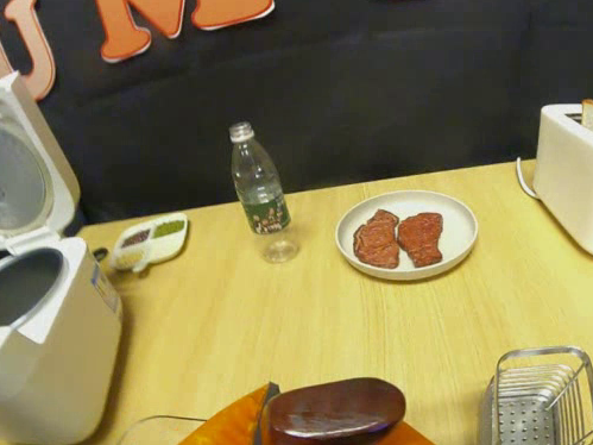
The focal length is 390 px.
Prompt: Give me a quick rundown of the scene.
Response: A light wood table stands against a dark backdrop with orange lettering on it. It holds a white appliance with its lid up on the left, a divided dish, a clear bottle, a plate of meat, a toaster and a metal wire basket. The gripper shows at the bottom edge.

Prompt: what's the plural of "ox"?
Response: Oxen

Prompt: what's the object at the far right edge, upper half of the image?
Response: A white toaster

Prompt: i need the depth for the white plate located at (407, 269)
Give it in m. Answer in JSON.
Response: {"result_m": 0.473}

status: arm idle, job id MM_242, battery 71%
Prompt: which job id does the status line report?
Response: The job id is MM_242.

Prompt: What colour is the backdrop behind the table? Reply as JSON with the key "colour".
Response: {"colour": "black"}

